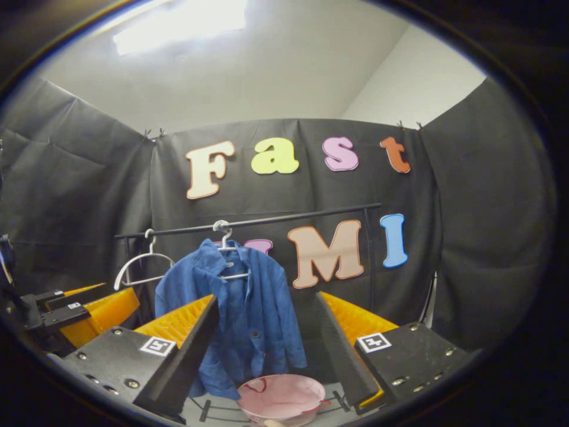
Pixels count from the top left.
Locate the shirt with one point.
<245, 314>
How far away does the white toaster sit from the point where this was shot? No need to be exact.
Not found
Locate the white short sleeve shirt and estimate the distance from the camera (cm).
White short sleeve shirt not visible
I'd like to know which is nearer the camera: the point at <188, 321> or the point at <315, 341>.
The point at <188, 321>
